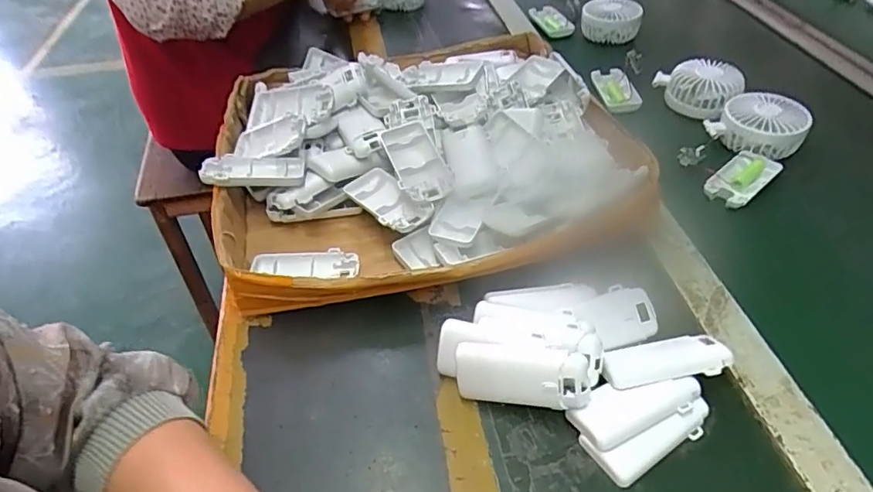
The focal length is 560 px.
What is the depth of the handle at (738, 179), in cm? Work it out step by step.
Edge pixels: (711, 200), (759, 154)
Real size: about 7.0 cm
Size in pixels = sqrt((759 - 711)^2 + (200 - 154)^2) = 66 px
Distance from the camera = focal length * real size / size in pixels = 560 * 7.0 / 66 = 59.4 cm
